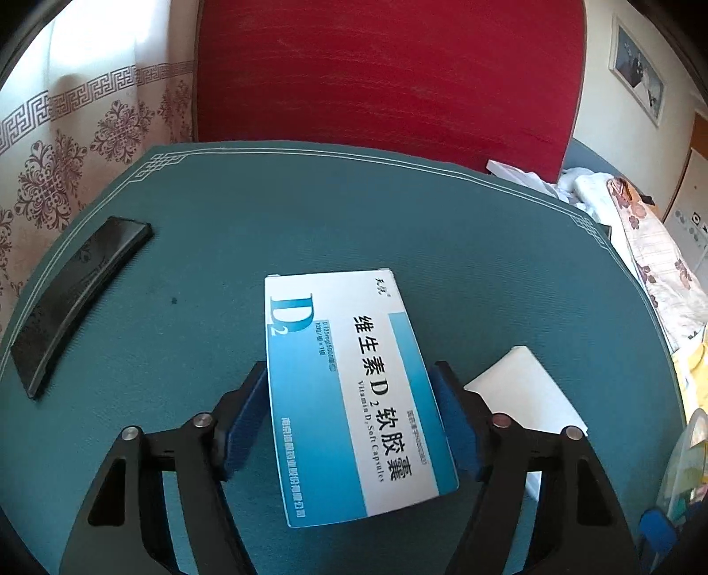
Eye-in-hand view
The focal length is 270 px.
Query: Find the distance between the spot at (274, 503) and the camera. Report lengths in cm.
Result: Depth: 8.4 centimeters.
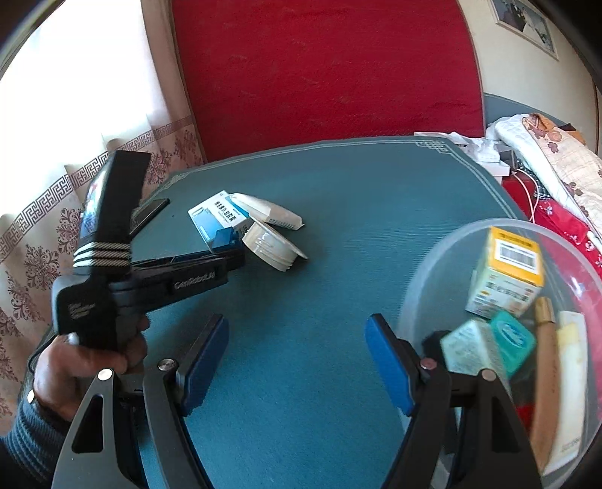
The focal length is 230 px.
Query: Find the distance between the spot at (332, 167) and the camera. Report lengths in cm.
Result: Depth: 38.0 centimeters.
